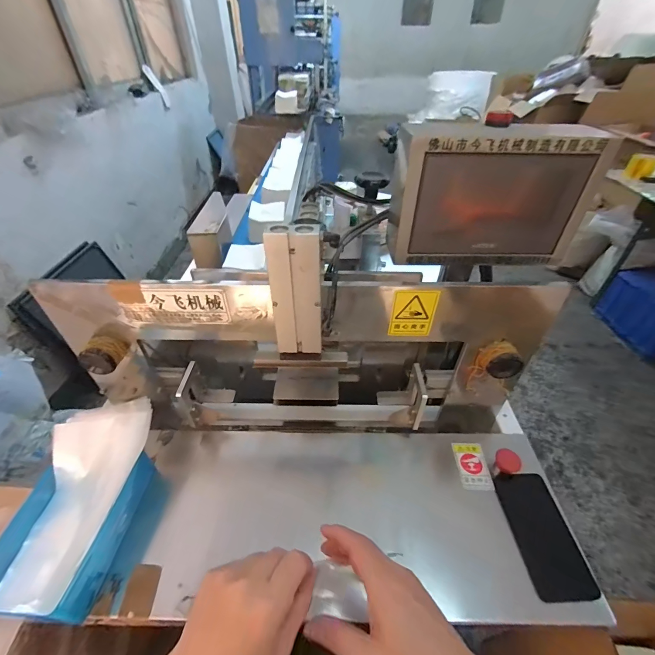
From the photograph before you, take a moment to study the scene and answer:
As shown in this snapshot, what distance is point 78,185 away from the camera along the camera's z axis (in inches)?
58.72

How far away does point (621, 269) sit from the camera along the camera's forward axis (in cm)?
181.2

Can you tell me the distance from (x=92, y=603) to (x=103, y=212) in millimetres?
1755

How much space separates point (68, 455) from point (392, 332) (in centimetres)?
50.8

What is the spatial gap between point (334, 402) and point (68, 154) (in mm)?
1637

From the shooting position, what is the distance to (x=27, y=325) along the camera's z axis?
1251 millimetres

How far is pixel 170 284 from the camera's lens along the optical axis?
43.1cm

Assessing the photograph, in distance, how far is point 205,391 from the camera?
1.992 ft

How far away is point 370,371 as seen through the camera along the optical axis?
2.375ft

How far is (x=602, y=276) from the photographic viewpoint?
6.285 feet

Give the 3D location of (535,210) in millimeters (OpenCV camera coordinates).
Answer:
(264, -148, 415)

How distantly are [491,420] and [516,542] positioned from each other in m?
0.210

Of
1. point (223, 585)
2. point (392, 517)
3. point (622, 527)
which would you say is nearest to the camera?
point (223, 585)

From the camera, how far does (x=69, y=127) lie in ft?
4.487

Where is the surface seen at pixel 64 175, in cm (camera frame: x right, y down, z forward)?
(-114.1, -65.8, 142.1)

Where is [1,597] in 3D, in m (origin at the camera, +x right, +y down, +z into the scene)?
(-0.400, 0.331, 0.401)

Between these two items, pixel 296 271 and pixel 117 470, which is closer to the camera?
pixel 296 271

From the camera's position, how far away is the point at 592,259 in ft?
6.726

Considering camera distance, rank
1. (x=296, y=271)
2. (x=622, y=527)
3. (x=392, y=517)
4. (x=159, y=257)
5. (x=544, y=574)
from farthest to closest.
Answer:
(x=159, y=257), (x=622, y=527), (x=392, y=517), (x=544, y=574), (x=296, y=271)

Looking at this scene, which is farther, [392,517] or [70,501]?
[392,517]

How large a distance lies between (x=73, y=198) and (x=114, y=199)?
21.5cm

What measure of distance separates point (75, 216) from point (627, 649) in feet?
7.511

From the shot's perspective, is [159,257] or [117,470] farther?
[159,257]
